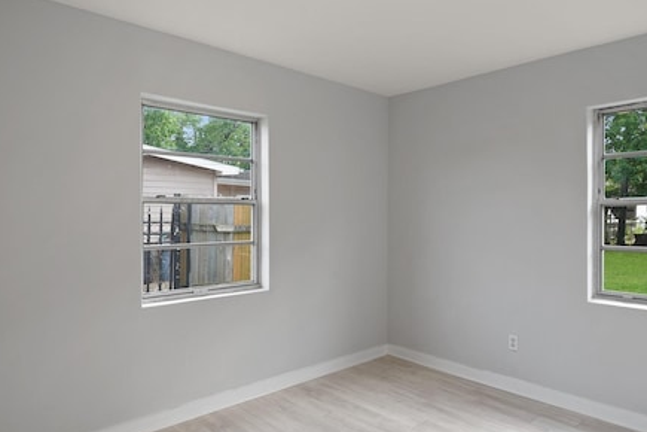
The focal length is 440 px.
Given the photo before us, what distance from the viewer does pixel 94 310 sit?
8.71ft

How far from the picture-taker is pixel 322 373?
3.94 metres

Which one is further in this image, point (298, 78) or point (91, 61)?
point (298, 78)

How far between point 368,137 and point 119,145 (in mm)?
2404

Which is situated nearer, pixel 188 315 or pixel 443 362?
pixel 188 315

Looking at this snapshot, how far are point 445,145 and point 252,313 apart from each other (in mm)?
2299

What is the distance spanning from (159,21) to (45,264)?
1650mm

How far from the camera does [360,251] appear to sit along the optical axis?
435 centimetres

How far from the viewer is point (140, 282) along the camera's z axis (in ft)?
9.38

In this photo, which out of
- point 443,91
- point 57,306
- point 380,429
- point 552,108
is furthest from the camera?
point 443,91

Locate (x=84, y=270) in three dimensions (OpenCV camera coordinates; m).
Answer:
(-1.45, 0.33, 2.62)

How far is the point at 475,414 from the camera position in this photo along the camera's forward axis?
126 inches

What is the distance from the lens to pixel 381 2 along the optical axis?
8.61ft

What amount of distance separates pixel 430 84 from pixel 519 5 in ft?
4.95

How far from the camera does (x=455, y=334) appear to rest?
404 cm

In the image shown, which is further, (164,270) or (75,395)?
(164,270)

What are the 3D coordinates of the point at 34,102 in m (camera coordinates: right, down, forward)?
(-1.64, -0.64, 2.47)

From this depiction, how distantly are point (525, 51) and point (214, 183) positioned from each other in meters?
2.52

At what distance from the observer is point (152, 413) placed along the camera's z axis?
113 inches

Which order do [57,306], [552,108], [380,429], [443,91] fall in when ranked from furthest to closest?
[443,91], [552,108], [380,429], [57,306]

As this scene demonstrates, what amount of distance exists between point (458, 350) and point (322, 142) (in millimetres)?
2235

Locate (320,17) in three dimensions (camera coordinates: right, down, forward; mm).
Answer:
(-24, -1229, 2810)

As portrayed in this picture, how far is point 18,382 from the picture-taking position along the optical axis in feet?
7.76
